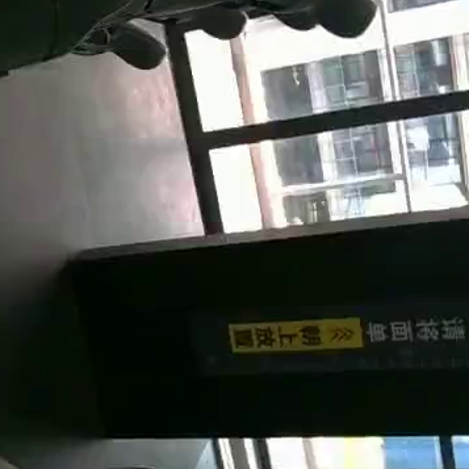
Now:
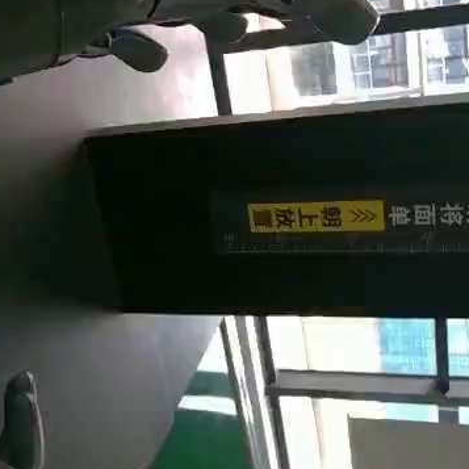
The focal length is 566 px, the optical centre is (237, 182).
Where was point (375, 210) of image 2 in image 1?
[352, 328]
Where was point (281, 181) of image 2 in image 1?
[260, 301]
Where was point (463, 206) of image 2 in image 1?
[437, 322]
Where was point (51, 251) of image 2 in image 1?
[32, 381]
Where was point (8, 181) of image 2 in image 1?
out of view
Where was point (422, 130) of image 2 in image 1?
[392, 250]
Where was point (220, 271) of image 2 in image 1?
[203, 392]
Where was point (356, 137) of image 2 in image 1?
[330, 257]
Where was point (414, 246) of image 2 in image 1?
[393, 362]
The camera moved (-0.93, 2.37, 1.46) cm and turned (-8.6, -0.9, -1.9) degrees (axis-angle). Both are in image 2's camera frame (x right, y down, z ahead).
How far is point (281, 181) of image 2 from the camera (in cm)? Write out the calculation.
Same point in image 1: (260, 301)
Lens distortion: small
Without the rotation = (260, 301) rotated by (8.6, 0.9, 1.9) degrees = (266, 215)
Shift in y = 215 - 181 = 34 px
Pixels from centre = 215 - 182 = 33 px
Depth = (focal length * move down - pixels from centre * move ahead) / shift = (566 * 2.37 - 33 * 1.46) / 34 = (1341.42 - 48.18) / 34 = 1293.24 / 34 = 38.0 cm
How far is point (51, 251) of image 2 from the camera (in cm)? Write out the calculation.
Same point in image 1: (32, 381)
Lens distortion: small
Without the rotation = (32, 381) rotated by (8.6, 0.9, 1.9) degrees = (45, 283)
Shift in y = 283 - 251 = 32 px
Pixels from centre = 283 - 182 = 101 px
Depth = (focal length * move down - pixels from centre * move ahead) / shift = (566 * 2.37 - 101 * 1.46) / 32 = (1341.42 - 147.46) / 32 = 1193.96 / 32 = 37.3 cm
